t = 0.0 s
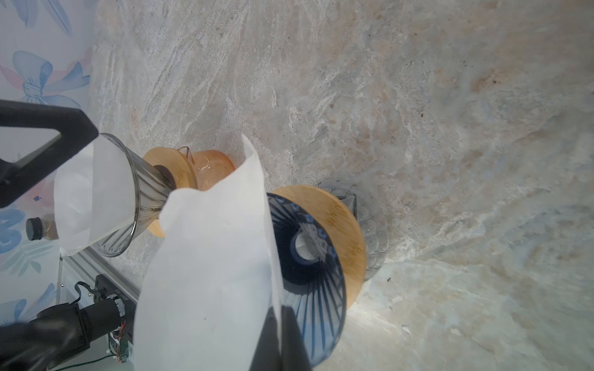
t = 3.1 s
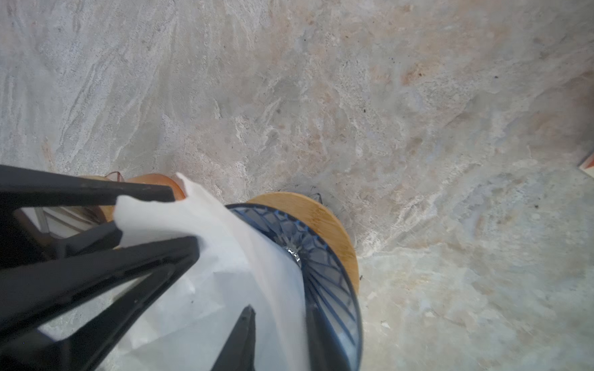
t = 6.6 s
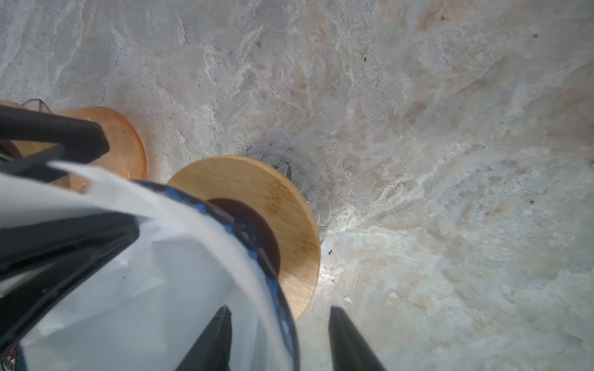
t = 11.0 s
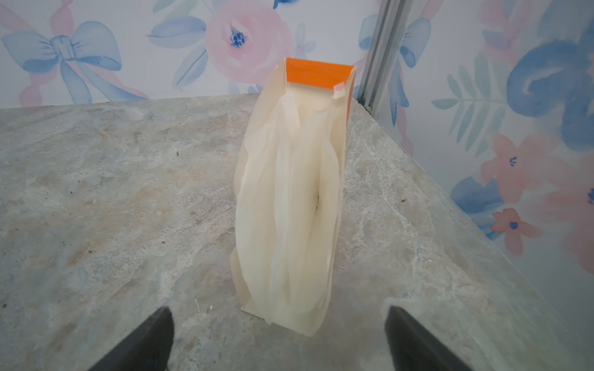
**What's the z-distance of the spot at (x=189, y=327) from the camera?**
Depth: 15.6 centimeters.

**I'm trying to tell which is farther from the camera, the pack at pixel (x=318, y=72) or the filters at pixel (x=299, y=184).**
The pack lies farther out.

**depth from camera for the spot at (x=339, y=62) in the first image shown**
26.9 centimeters, roughly.

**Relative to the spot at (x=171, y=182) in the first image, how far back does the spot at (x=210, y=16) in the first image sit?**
Estimated 10.2 centimeters.

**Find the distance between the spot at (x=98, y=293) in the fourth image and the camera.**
I'd estimate 16.4 centimeters.

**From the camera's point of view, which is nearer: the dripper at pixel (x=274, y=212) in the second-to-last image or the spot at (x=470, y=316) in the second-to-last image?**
The dripper at pixel (x=274, y=212) in the second-to-last image is closer to the camera.

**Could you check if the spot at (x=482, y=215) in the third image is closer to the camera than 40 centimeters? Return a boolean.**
True

